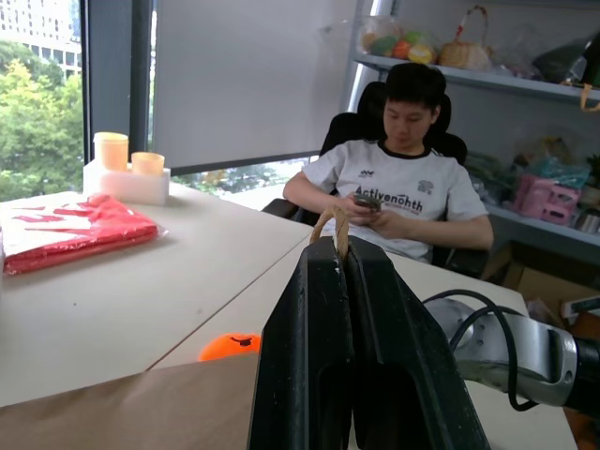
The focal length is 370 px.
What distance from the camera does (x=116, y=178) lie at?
66.0 centimetres

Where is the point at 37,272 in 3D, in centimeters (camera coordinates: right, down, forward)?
(-31.9, 5.6, 44.5)

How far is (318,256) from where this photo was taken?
8.2cm

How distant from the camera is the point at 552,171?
1329 mm

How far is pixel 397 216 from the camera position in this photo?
103.5 cm

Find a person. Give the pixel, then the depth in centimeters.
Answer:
[403, 178], 109.9 centimeters

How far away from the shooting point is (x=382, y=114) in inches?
46.84

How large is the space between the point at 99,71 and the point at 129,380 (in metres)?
0.99

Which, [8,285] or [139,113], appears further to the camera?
[139,113]

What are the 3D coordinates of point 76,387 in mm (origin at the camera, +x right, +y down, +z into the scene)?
(-187, 136, 306)

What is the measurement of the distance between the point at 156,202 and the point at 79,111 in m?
0.61

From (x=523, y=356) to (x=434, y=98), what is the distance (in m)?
0.90

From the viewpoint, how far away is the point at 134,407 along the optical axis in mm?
262

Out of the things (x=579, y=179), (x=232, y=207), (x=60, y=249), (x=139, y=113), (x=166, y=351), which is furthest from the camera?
(x=579, y=179)

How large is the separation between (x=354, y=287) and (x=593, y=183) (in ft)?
5.60

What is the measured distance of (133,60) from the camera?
3.146ft

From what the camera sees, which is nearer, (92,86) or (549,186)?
(92,86)

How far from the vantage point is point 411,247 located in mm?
1045
